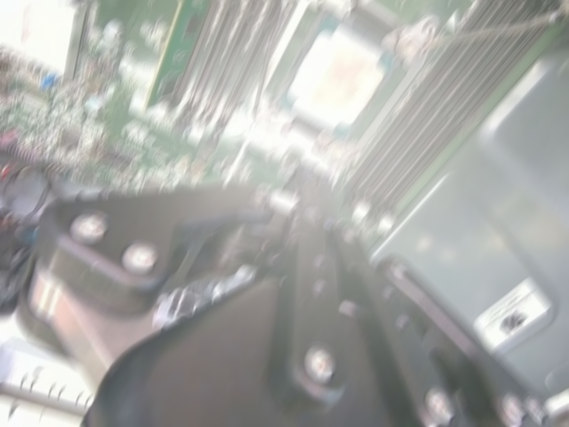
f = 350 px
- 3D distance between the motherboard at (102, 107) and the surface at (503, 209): 23.1 cm
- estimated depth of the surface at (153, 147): 23.0 cm
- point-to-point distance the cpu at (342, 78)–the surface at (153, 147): 12.7 cm
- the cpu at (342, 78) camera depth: 19.4 cm
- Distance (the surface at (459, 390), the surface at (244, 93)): 17.8 cm
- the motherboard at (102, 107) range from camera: 21.3 cm
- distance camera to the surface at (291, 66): 19.7 cm
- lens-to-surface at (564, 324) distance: 12.6 cm
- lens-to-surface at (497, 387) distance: 8.3 cm
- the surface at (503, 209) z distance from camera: 17.3 cm
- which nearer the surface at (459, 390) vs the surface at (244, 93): the surface at (459, 390)
